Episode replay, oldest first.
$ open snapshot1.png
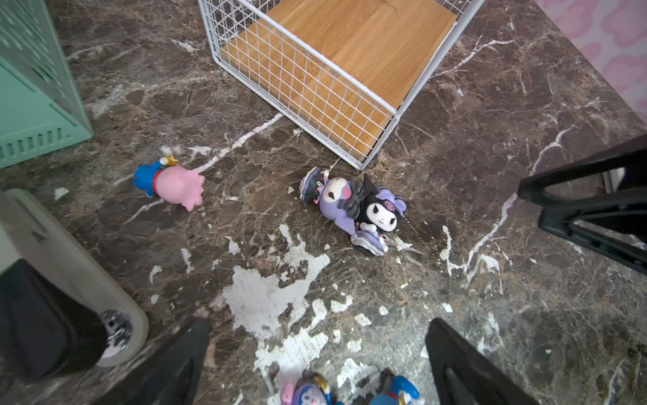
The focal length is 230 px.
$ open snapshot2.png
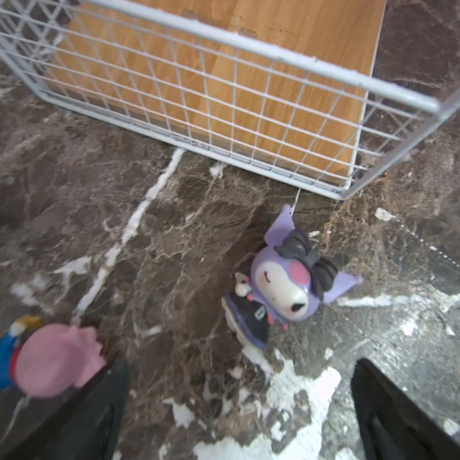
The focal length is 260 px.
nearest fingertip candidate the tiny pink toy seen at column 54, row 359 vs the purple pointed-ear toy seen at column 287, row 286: The purple pointed-ear toy
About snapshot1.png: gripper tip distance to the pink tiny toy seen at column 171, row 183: 16cm
